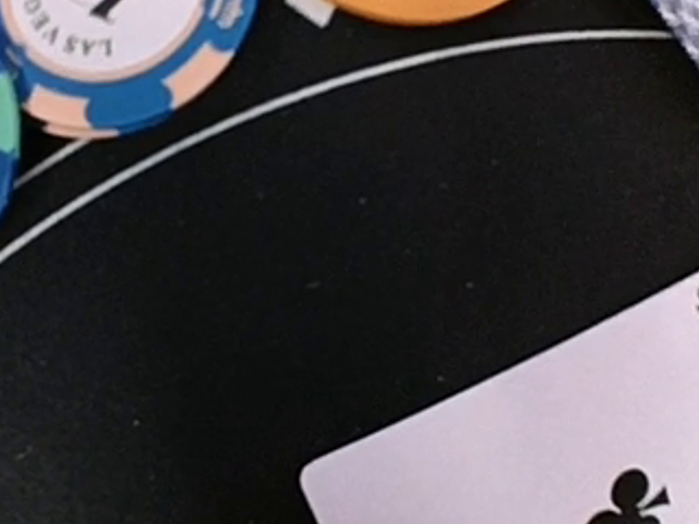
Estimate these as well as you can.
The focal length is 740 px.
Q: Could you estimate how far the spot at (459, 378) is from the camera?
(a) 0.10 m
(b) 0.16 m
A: (a) 0.10 m
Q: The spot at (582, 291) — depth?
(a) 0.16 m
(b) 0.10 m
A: (b) 0.10 m
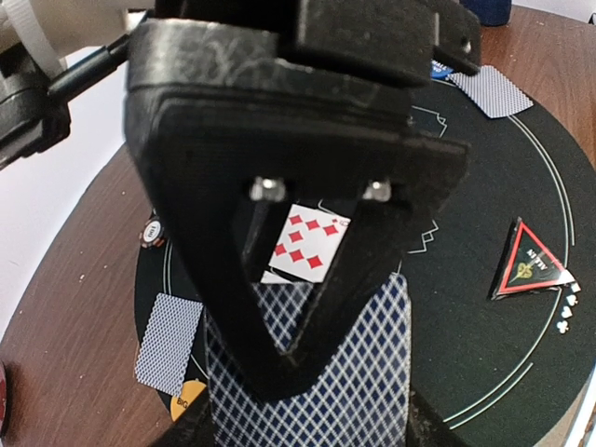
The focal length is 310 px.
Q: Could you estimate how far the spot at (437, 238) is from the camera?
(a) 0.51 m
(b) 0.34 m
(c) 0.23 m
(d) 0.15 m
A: (c) 0.23 m
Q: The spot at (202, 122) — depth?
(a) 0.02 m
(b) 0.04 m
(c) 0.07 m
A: (b) 0.04 m
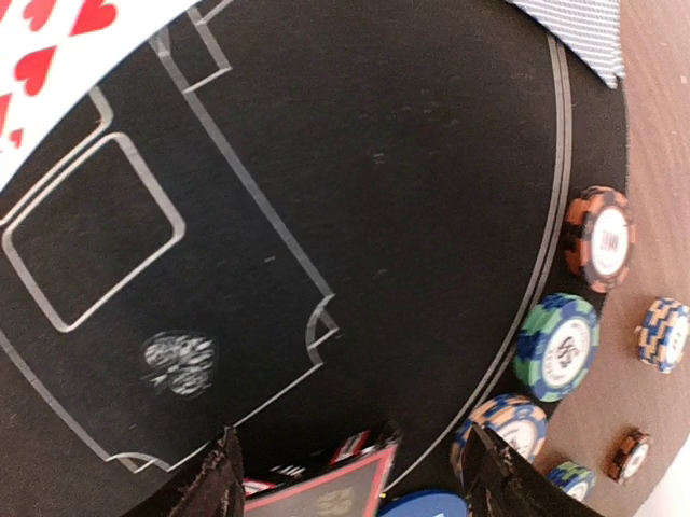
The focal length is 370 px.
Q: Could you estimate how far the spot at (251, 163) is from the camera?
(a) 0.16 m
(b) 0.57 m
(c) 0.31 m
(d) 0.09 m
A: (d) 0.09 m
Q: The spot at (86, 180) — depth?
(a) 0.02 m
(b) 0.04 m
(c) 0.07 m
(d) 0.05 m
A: (c) 0.07 m
